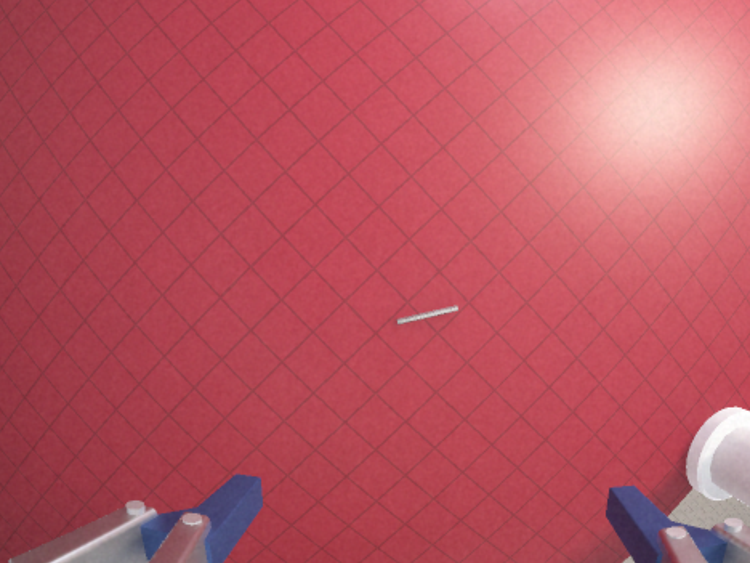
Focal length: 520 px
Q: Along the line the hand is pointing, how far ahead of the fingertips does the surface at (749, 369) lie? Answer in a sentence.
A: The approach-axis offset between the TCP and the surface at (749, 369) is 29.7 cm.
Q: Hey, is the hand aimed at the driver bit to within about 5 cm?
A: yes
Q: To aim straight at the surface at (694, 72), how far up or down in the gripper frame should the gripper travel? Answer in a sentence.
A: The end-effector-frame vertical offset from the gripper line to the surface at (694, 72) comes out to 22.4 cm up.
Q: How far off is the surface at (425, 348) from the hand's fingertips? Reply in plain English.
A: Straight-line range from the fingertips to the surface at (425, 348): 23.9 cm.
